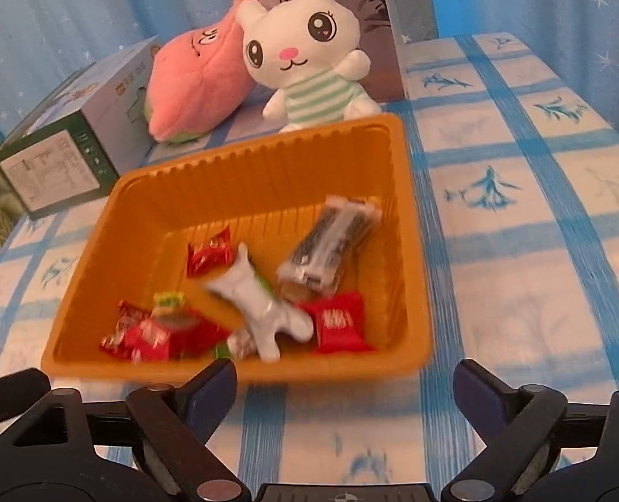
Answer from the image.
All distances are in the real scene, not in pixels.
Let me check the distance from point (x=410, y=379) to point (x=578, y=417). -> My estimate is 0.19 m.
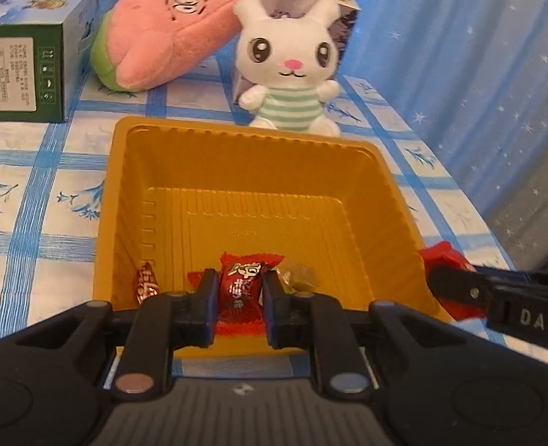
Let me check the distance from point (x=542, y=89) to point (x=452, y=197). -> My estimate is 0.57 m.
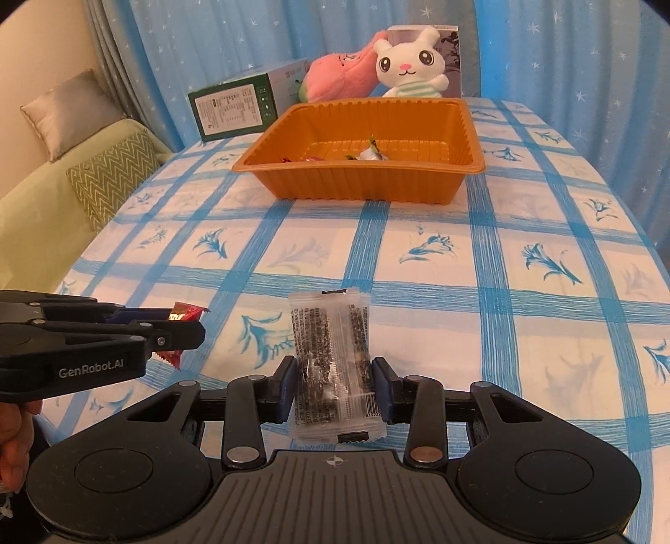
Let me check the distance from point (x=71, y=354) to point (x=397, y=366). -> My estimate is 0.19 m.
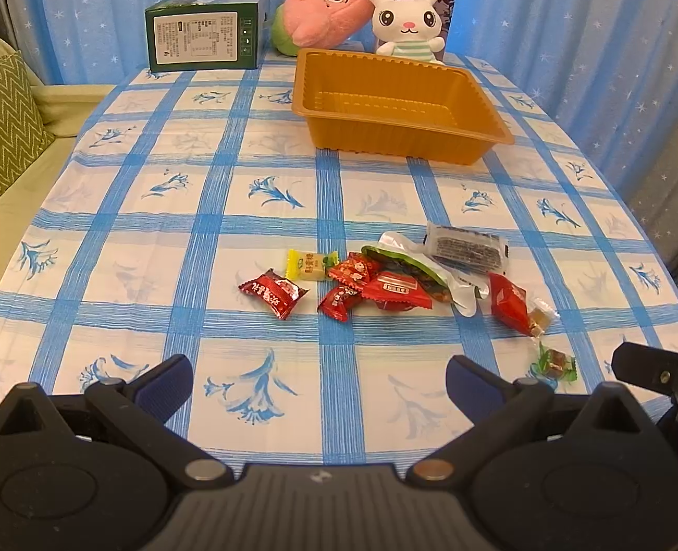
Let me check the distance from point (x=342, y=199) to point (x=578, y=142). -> My estimate is 0.92 m.
